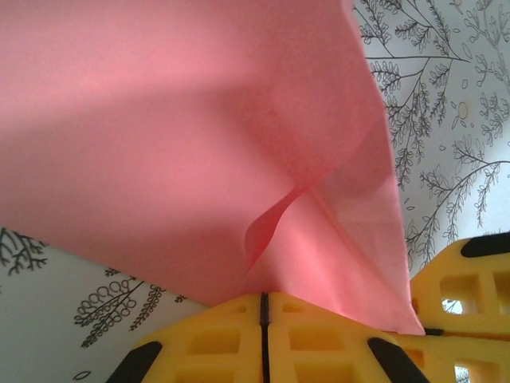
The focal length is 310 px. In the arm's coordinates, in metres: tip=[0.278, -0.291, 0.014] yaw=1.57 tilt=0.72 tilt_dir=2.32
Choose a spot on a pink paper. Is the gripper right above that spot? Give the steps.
Pink paper: pixel (194, 147)
Going straight down, the gripper lands at: (261, 304)
Gap right in the picture ≈ -0.021 m
Gap up in the picture ≈ 0.046 m
Picture right, in the arm's axes = (cos(yaw), sin(yaw)) = (cos(1.57), sin(1.57)) = (0.001, 1.000)
Picture up, in the arm's axes = (-sin(yaw), cos(yaw)) = (-1.000, 0.001)
Move = gap right × picture right + gap up × picture up = -0.021 × (0.001, 1.000) + 0.046 × (-1.000, 0.001) = (-0.046, -0.021) m
Target = tip + move = (0.278, -0.291) + (-0.046, -0.021) = (0.232, -0.312) m
Distance to move = √((-0.046)² + (-0.021)²) = 0.051 m
Lined up (within 0.02 m)? 0.051 ≥ 0.02, so no
